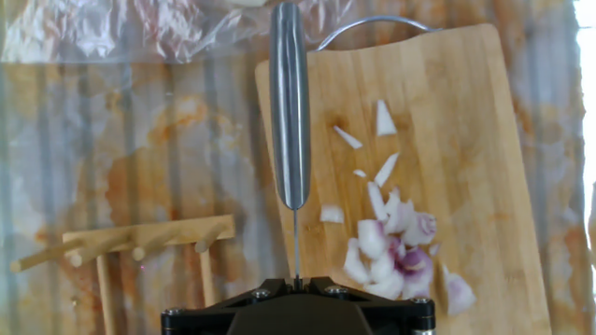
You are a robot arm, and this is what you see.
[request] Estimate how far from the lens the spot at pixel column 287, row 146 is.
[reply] About 15.9cm from the camera.
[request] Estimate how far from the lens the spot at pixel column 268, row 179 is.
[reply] About 41.4cm from the camera.
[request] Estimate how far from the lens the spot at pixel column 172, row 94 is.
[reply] About 41.2cm from the camera.
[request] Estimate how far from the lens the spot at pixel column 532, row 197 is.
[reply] About 42.0cm from the camera.
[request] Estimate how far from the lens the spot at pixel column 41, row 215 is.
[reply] About 40.8cm from the camera.
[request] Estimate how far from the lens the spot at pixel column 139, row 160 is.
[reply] About 41.1cm from the camera.
